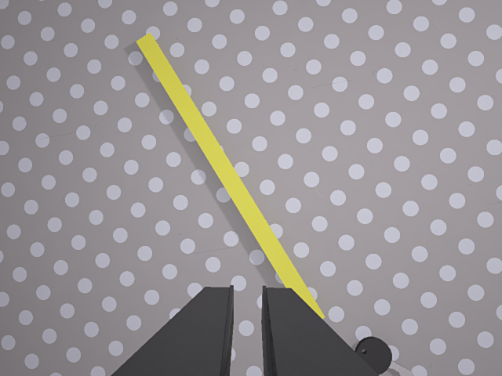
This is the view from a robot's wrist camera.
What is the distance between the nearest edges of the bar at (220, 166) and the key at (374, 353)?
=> approx. 3.6cm
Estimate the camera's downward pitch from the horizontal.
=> approx. 86 degrees
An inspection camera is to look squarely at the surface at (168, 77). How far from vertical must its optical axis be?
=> approx. 0 degrees
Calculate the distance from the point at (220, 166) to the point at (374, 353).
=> approx. 19.2cm
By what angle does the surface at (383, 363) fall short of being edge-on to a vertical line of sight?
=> approx. 90 degrees
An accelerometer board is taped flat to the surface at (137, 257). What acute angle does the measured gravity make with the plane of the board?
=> approx. 90 degrees
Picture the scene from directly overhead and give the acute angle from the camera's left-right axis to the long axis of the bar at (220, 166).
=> approx. 58 degrees
